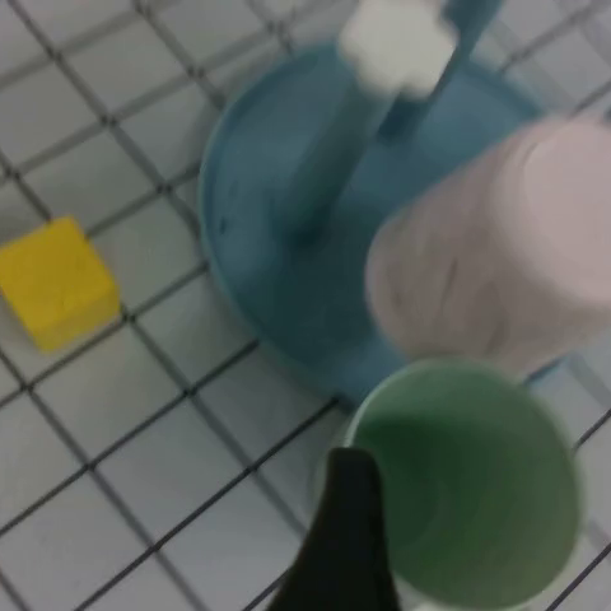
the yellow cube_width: 40 mm.
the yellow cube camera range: 312 mm.
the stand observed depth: 371 mm.
